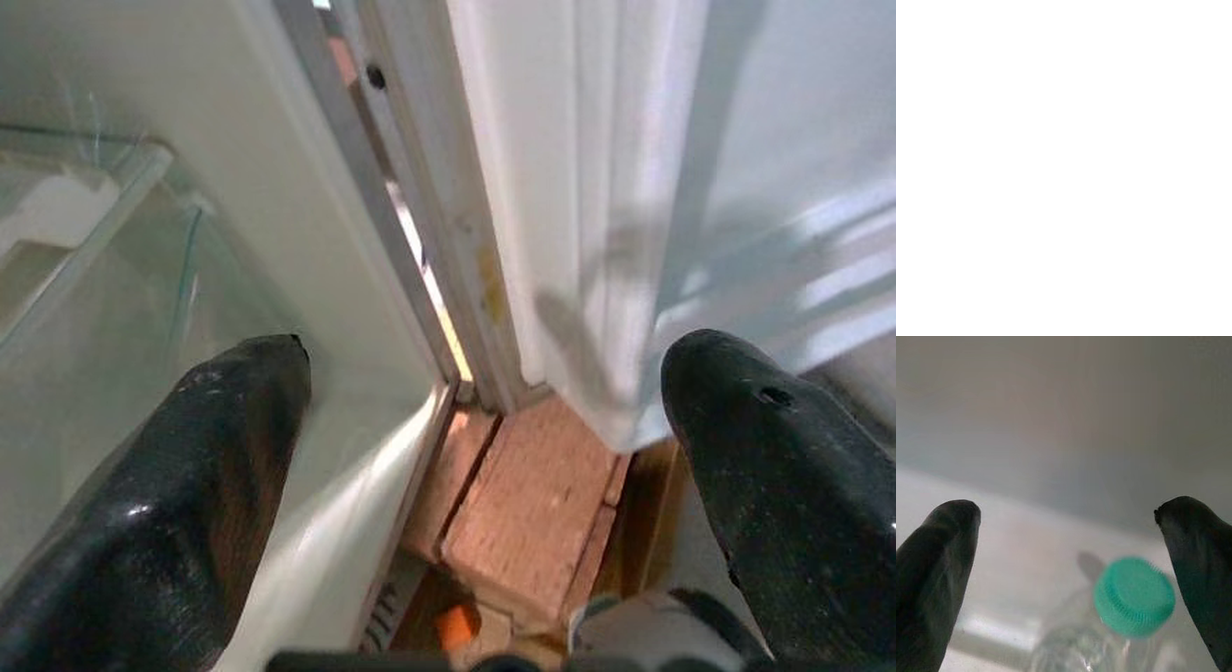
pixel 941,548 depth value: 6.8 centimetres.
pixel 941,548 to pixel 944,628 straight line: 2.0 centimetres.
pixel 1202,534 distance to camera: 7.6 centimetres.
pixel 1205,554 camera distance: 7.4 centimetres.
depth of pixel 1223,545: 7.1 centimetres.
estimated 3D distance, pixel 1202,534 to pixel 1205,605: 1.9 centimetres.
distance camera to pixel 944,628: 7.0 centimetres.
